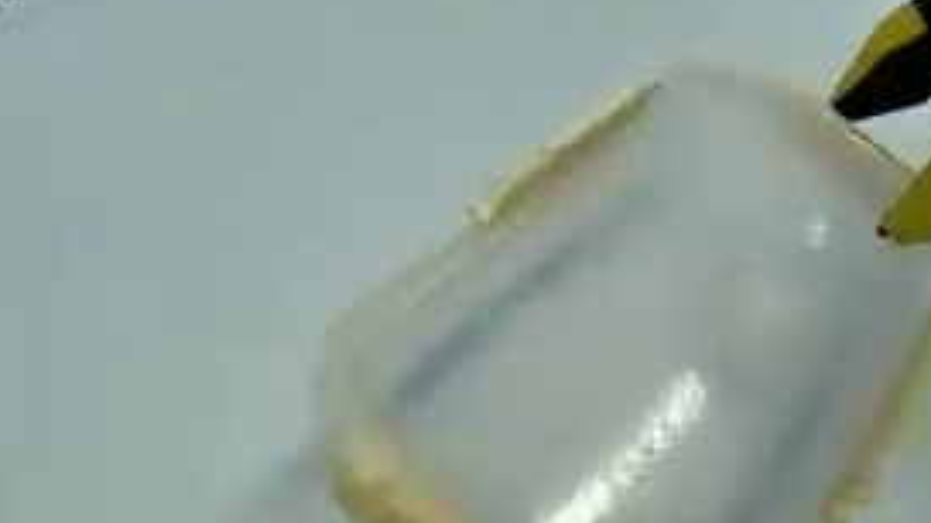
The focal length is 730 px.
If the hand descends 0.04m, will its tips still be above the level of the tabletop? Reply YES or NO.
YES
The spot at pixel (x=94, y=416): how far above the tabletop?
0.000m
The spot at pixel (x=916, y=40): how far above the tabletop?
0.102m
